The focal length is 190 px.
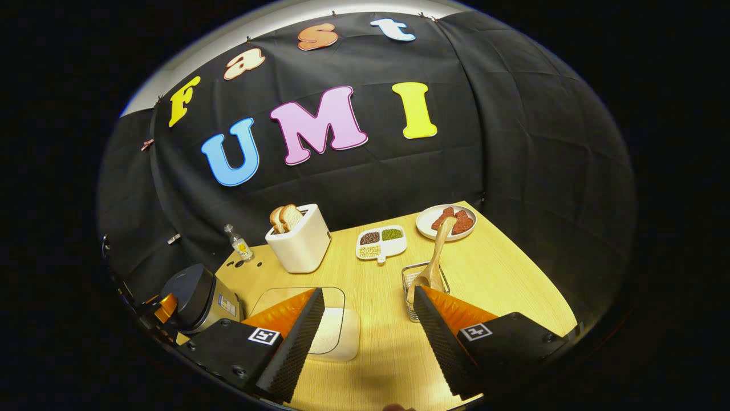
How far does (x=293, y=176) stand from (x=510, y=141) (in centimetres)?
101.4

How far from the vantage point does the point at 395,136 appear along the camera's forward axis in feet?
2.35

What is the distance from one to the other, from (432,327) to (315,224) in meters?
0.54

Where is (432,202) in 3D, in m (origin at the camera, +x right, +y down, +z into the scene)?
(0.324, -0.041, 0.859)

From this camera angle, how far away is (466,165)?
0.81 metres

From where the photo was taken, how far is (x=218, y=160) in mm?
619

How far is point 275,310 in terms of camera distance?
95mm

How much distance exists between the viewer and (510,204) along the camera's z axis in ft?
2.37

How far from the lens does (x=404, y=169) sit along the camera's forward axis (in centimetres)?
77.8

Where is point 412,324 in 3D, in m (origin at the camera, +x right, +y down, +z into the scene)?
(0.091, 0.255, 0.286)

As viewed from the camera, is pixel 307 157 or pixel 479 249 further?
pixel 307 157

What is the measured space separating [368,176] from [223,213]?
750 millimetres

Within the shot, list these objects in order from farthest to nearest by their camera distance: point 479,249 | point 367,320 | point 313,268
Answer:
point 313,268 → point 479,249 → point 367,320

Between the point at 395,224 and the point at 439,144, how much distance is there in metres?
0.47

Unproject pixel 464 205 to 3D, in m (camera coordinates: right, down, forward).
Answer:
(0.395, -0.021, 0.662)

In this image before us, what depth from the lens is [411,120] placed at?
0.70 meters

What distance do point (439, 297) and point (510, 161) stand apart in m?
0.91

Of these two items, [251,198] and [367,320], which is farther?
[251,198]

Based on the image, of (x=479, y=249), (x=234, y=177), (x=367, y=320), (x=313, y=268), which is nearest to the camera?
(x=367, y=320)

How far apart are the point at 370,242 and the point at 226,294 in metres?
0.49

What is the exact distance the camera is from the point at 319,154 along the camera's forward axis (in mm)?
702

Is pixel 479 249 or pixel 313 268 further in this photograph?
pixel 313 268

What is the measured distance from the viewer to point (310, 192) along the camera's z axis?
760mm
